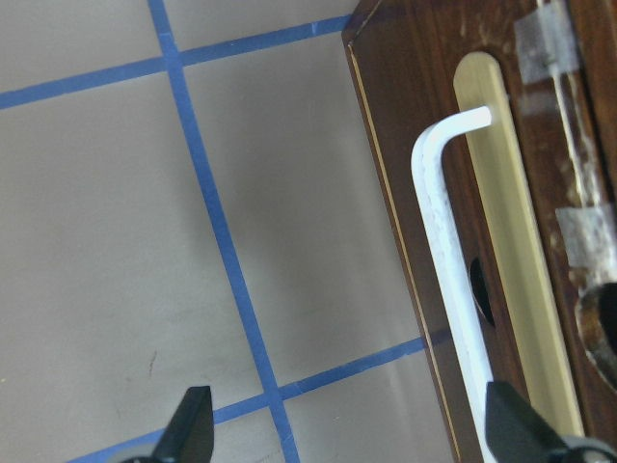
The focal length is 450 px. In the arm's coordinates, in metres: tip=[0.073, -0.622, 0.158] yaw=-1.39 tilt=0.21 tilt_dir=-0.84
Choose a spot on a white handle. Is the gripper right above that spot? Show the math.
White handle: at (427, 173)
Spot straight below the gripper: (289, 313)
Error right in the picture: about 0.035 m
Error up in the picture: about 0.079 m
Picture right, in the arm's axes = (cos(yaw), sin(yaw)) = (cos(-1.39), sin(-1.39)) = (0.180, -0.984)
Picture up, in the arm's axes = (-sin(yaw), cos(yaw)) = (0.984, 0.180)
Move = error right * picture right + error up * picture up = 0.035 * (0.180, -0.984) + 0.079 * (0.984, 0.180) = (0.084, -0.020) m
Goal = tip + move = (0.073, -0.622) + (0.084, -0.020) = (0.157, -0.642) m
Distance to move = sqrt(0.084^2 + (-0.020)^2) = 0.086 m
Lined up (within 0.02 m)? 0.086 >= 0.02, so no
